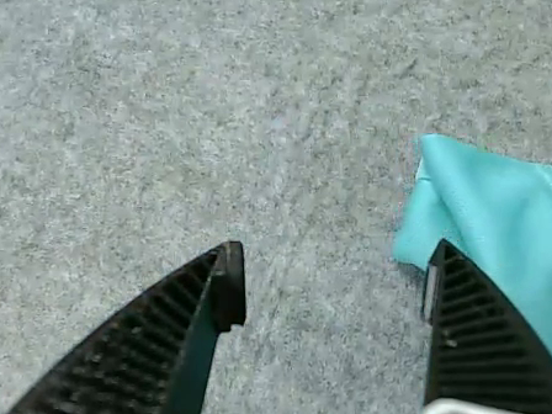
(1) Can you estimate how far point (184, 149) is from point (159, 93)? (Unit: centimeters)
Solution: 3.3 centimetres.
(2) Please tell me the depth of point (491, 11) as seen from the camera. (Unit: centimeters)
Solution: 24.2 centimetres.
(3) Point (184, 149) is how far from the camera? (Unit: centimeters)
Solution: 25.3 centimetres.
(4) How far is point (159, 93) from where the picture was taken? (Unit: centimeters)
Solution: 26.3 centimetres.
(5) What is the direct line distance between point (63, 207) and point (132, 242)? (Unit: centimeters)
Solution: 3.9 centimetres.
